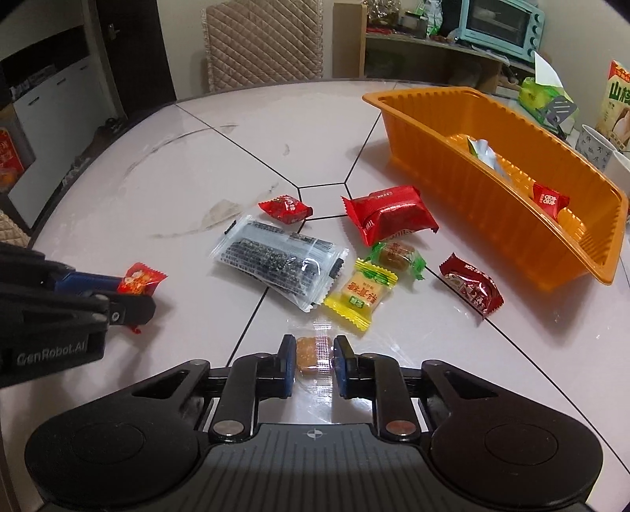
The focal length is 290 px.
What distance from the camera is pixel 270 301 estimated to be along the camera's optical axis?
197mm

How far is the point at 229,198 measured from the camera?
262 mm

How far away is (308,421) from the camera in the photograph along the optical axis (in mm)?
150

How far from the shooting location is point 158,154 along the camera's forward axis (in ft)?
1.072

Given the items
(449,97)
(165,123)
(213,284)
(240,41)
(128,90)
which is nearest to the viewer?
(213,284)

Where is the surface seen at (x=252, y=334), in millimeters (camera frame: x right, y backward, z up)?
(-40, -182, -40)

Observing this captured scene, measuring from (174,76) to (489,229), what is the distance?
1413mm

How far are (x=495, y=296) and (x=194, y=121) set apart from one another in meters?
0.449

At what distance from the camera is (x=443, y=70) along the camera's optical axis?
1099mm

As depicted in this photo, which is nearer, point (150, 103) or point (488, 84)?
point (488, 84)

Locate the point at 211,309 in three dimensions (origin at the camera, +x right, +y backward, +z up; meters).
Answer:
(-0.072, -0.193, -0.026)

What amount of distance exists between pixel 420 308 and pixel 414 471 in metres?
0.158

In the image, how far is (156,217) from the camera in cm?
25.1

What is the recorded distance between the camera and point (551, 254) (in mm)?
168

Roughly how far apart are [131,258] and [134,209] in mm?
72

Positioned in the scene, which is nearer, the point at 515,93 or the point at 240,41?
the point at 240,41

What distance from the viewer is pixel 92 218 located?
259 millimetres

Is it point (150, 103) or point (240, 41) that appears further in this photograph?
point (150, 103)

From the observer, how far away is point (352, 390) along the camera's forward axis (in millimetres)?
93

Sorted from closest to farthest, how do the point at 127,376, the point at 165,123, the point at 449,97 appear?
the point at 127,376 < the point at 449,97 < the point at 165,123

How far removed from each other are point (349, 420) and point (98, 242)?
0.904 ft

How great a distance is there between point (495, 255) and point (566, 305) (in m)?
0.083

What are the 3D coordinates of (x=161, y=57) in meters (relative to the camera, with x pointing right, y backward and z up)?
(-1.369, -1.815, 1.910)
